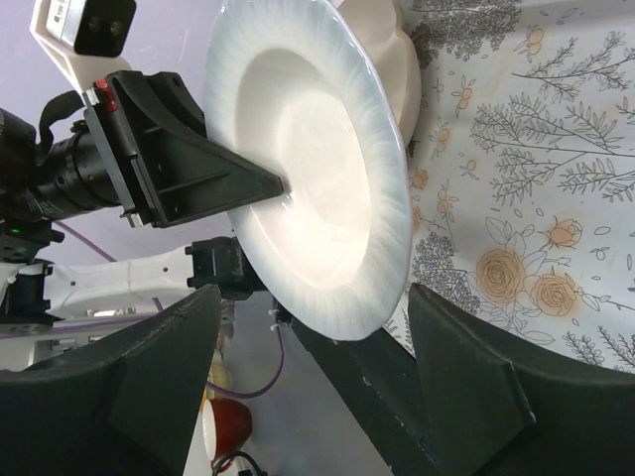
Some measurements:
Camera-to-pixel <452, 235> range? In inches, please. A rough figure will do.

Approximately 13 inches.

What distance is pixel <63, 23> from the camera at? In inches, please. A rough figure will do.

Approximately 9 inches.

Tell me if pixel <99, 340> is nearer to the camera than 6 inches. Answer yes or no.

Yes.

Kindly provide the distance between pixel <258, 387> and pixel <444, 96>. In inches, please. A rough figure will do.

Approximately 24 inches.

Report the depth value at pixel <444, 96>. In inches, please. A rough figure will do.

Approximately 13 inches.

